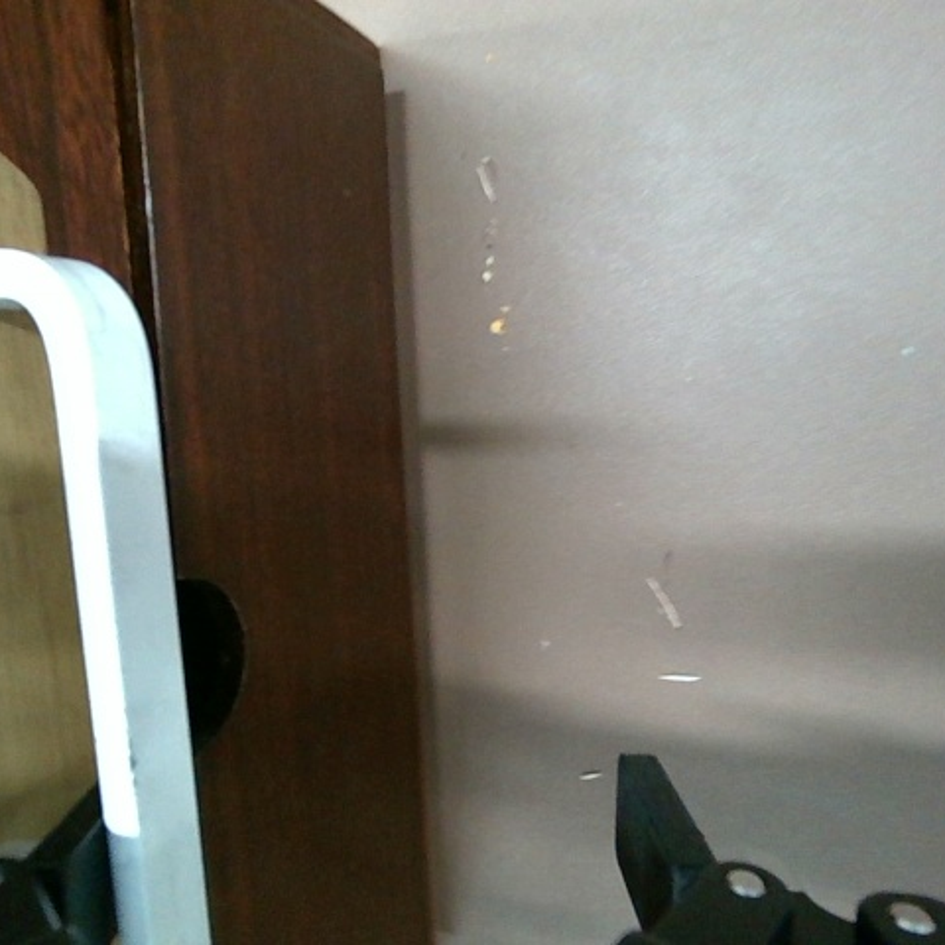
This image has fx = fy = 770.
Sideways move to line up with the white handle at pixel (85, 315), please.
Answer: Left: 4.1 cm.
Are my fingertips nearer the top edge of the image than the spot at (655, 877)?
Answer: Yes.
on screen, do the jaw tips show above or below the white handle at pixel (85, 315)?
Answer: Below.
